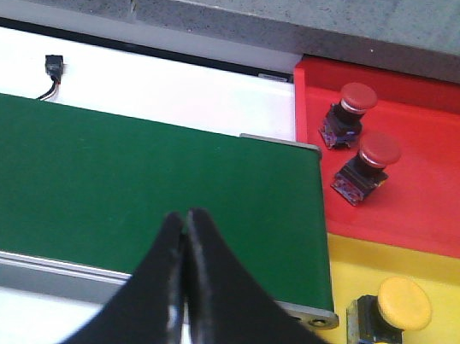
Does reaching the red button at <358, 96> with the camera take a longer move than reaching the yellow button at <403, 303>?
yes
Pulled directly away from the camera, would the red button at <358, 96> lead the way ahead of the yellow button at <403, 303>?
yes
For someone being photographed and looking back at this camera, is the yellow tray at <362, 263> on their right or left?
left
